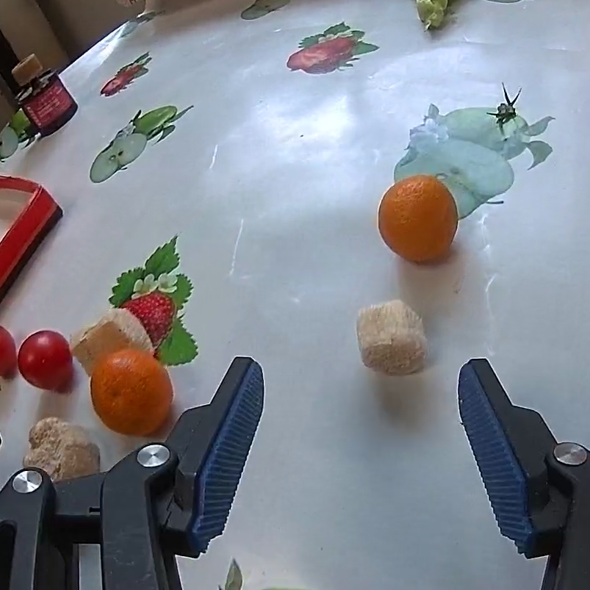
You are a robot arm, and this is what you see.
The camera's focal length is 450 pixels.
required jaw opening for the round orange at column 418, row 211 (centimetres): 3.3
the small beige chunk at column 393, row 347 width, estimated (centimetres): 2.3
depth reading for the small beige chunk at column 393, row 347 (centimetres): 15.3
